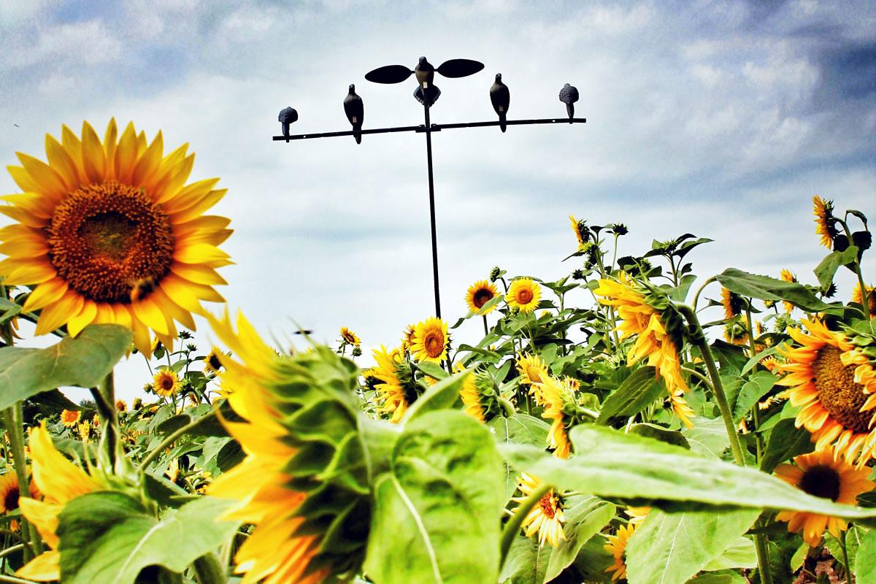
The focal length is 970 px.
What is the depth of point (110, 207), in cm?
82.5
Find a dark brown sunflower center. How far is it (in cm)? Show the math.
Location: (110, 242)
Opposite edges: (52, 217), (169, 268)
Size in the image = √((169 − 52)² + (268 − 217)²) = 128 px
Real size ≈ 10.9 cm
Depth = focal length × real size / size in the image = 970 × 10.9 / 128 = 82.6 cm
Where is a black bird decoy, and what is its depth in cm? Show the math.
Location: (425, 75)
Opposite edges: (366, 79), (482, 67)
Size in the image = √((482 − 366)² + (79 − 67)²) = 117 px
Real size ≈ 44.4 cm
Depth = focal length × real size / size in the image = 970 × 44.4 / 117 = 368.1 cm
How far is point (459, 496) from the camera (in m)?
0.472
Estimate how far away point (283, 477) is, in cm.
48.5
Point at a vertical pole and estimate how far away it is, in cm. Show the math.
Location: (432, 209)
Opposite edges: (425, 87), (439, 317)
Size in the image = √((439 − 425)² + (317 − 87)²) = 230 px
Real size ≈ 89.2 cm
Depth = focal length × real size / size in the image = 970 × 89.2 / 230 = 376.2 cm
